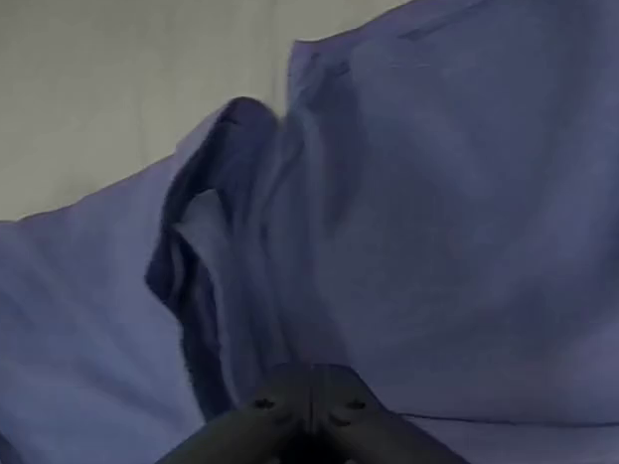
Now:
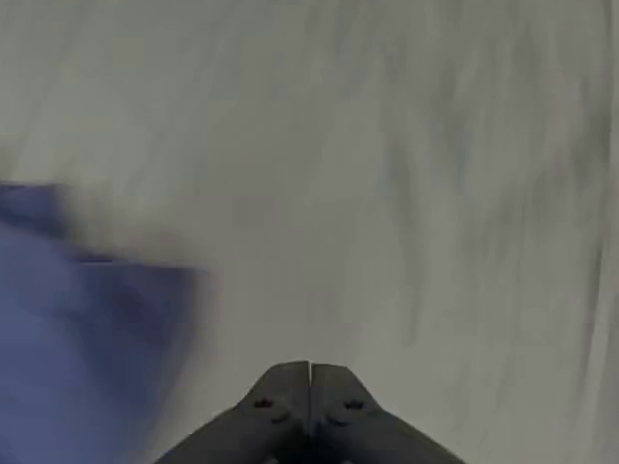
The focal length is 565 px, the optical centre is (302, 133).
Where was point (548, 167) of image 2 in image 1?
[232, 55]
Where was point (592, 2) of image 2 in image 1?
out of view
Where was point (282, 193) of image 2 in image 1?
[77, 158]
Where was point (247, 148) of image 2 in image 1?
[59, 136]
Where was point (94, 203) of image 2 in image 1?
out of view
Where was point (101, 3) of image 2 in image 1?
out of view
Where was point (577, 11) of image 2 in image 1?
out of view
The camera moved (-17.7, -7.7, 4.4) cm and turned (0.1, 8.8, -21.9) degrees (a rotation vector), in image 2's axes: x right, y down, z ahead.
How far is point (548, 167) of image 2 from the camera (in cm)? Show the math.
In image 1: (232, 55)
Lens distortion: too large to triangulate
Estimated depth: about 24.7 cm
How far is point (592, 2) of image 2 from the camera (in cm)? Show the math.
In image 1: out of view, so can't triangulate
Estimated depth: about 29.4 cm
